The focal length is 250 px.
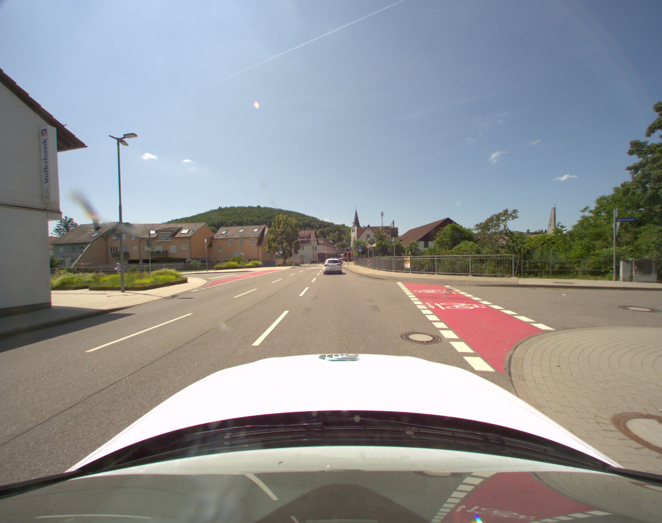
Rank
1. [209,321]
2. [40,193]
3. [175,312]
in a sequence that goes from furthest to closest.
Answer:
1. [40,193]
2. [175,312]
3. [209,321]

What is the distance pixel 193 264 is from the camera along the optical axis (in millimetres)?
47345

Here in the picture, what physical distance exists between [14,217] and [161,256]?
49.2m

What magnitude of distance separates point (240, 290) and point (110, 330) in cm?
708

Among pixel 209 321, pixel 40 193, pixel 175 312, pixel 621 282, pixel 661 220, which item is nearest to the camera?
pixel 209 321

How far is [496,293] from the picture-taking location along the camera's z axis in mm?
9984

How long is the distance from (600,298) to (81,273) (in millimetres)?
27755

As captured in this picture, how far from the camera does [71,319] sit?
23.4 feet

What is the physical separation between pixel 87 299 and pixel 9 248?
11.3ft

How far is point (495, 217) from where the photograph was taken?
15821 mm

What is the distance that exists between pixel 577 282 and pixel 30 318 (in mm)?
20491

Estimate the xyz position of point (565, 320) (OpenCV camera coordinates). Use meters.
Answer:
(5.60, 1.45, 6.04)

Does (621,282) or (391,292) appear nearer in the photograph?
(391,292)

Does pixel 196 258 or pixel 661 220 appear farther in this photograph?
pixel 196 258

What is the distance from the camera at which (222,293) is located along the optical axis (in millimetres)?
12205

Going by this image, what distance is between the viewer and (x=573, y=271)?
14.5 metres

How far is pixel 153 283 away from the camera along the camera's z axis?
47.2 feet

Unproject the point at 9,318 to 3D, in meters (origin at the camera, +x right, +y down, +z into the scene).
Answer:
(-9.65, 1.70, 7.34)

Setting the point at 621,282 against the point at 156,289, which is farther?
the point at 156,289

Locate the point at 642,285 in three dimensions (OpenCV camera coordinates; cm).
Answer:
(1296, 105, 1047)

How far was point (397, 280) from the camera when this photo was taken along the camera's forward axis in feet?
50.7

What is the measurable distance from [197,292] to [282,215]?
4278 cm

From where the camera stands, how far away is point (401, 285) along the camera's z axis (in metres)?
13.1
